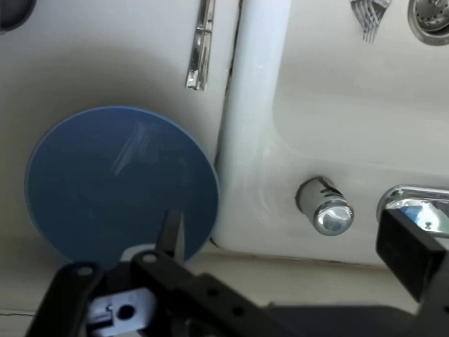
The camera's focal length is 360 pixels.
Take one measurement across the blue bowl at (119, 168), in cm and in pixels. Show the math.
Physical size ~ 16.5 cm
Edge pixels: (26, 197), (214, 173)
Apparent size = sqrt((214 - 26)**2 + (197 - 173)**2) = 190 px
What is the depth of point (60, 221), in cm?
33.7
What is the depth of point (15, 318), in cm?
34.1
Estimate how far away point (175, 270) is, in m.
0.109
